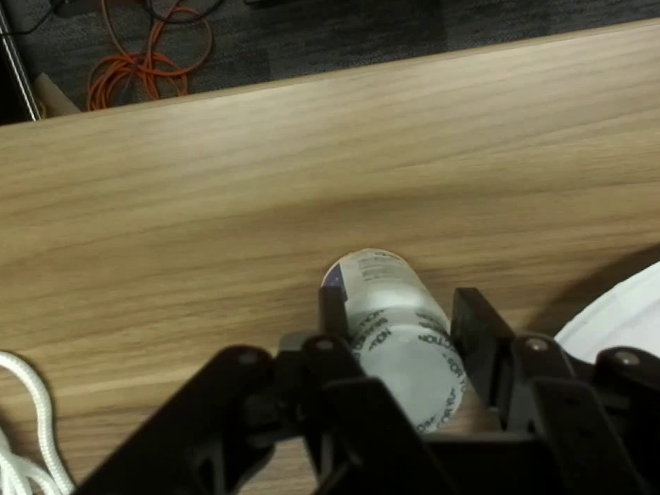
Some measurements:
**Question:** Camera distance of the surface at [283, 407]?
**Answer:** 11.6 centimeters

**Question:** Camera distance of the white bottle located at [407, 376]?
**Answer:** 15.8 centimeters

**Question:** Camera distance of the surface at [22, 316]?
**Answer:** 23.9 centimeters

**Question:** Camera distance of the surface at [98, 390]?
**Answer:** 24.9 centimeters

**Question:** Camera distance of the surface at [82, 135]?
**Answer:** 22.0 centimeters

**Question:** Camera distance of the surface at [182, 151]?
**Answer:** 22.3 centimeters

